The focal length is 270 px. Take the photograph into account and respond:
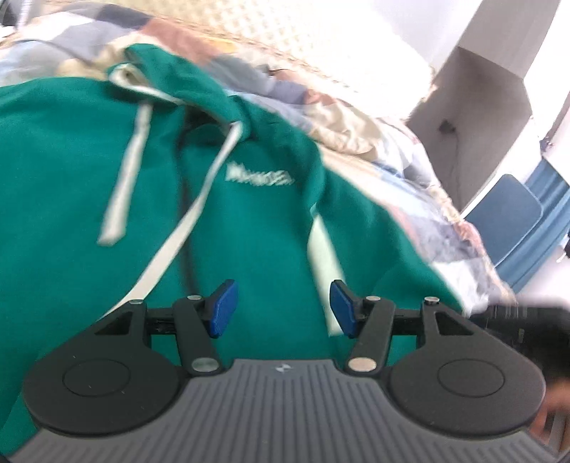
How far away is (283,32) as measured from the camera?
805mm

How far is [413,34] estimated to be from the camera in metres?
1.00

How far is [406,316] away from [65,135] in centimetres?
36.8

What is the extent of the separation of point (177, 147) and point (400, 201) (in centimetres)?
57.1

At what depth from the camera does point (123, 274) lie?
177 mm

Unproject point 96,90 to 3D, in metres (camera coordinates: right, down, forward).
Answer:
(-0.282, -0.202, 0.290)

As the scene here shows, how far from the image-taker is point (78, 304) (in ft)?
0.46

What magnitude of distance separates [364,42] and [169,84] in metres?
0.93

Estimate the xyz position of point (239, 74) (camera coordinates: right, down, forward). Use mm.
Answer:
(-103, -341, 534)

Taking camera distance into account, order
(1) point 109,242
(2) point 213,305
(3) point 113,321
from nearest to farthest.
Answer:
(3) point 113,321, (2) point 213,305, (1) point 109,242

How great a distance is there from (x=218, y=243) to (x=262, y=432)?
21.5 cm

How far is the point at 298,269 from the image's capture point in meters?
0.28

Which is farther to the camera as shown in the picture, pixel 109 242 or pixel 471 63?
pixel 471 63

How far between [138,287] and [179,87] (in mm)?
335

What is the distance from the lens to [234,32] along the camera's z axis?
0.76m

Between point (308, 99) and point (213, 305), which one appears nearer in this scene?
point (213, 305)

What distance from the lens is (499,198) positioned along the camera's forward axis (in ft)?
3.82

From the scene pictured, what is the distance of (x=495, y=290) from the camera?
1.832 ft

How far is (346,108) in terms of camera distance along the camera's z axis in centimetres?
73.6

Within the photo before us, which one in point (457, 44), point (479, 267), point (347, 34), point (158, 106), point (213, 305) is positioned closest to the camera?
point (213, 305)

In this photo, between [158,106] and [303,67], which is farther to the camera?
[303,67]

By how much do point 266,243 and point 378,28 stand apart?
1125 mm

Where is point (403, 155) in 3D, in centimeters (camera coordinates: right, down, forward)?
(37.3, -22.1, 77.4)
